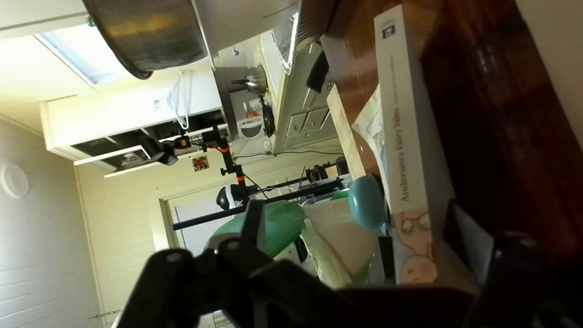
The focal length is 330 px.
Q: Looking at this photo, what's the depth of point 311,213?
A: 64 cm
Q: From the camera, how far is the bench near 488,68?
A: 23 cm
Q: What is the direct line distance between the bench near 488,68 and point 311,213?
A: 46 cm
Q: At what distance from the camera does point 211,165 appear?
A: 291 cm
